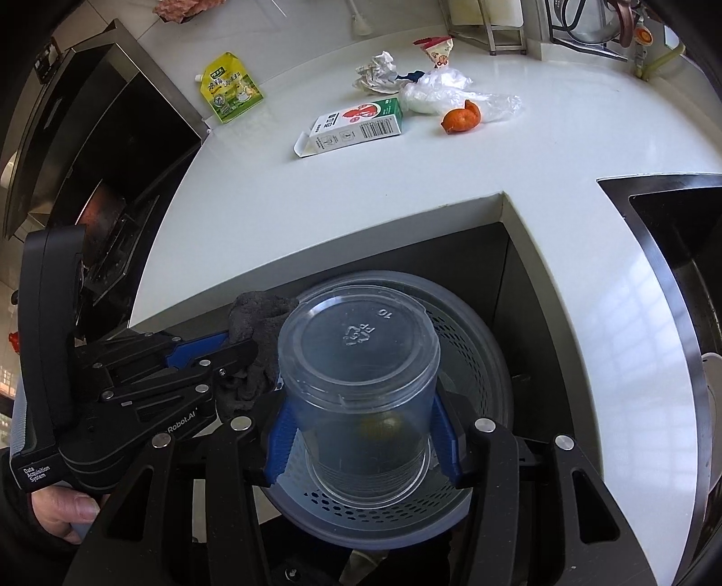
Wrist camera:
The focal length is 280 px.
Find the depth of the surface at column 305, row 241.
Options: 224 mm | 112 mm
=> 224 mm
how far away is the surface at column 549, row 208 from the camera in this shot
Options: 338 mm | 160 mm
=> 160 mm
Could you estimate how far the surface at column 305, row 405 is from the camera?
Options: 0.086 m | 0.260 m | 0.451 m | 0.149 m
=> 0.086 m
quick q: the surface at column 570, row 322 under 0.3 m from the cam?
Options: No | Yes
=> Yes
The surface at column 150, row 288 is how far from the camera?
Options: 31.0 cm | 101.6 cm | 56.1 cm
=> 31.0 cm
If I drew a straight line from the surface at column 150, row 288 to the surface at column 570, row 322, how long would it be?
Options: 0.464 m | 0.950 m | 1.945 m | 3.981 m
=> 0.464 m
